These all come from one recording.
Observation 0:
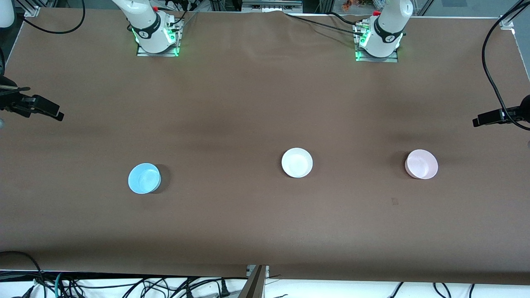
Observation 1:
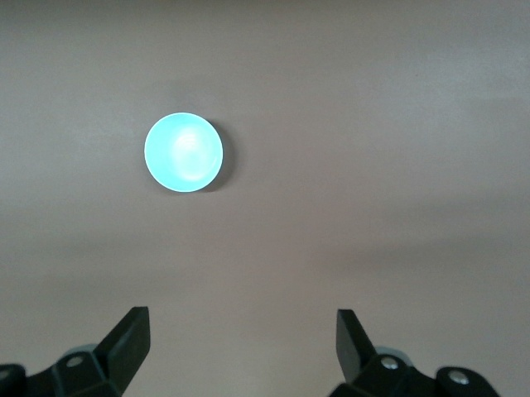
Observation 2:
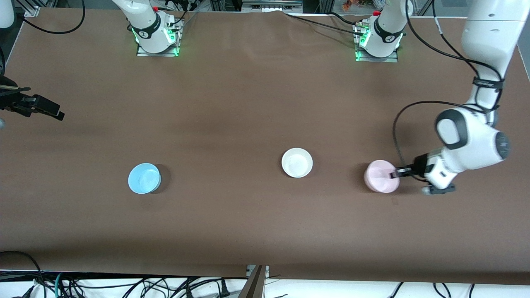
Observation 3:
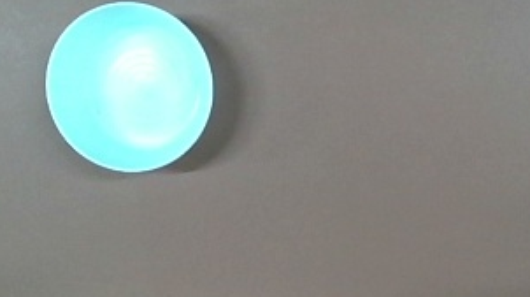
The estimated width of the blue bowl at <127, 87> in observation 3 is 12.1 cm.
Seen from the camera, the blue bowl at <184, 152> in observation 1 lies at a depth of 51.9 cm.
